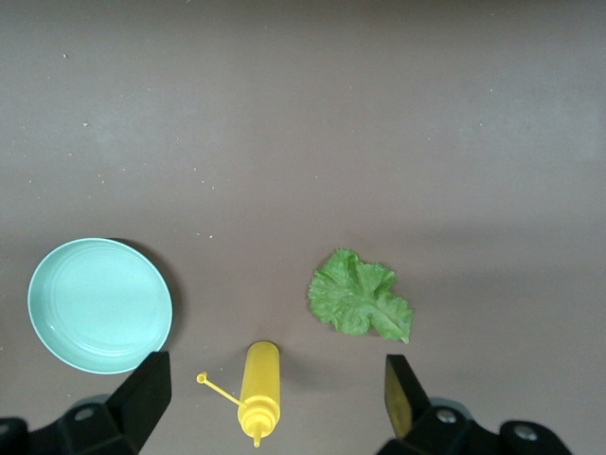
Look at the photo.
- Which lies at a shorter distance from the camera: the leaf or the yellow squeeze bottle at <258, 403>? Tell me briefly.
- Going with the yellow squeeze bottle.
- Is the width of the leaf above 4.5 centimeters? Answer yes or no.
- yes
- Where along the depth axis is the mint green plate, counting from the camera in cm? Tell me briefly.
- About 52.6 centimeters from the camera.
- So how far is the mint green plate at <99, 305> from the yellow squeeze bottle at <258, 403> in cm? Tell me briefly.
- 28.5 centimeters or so.
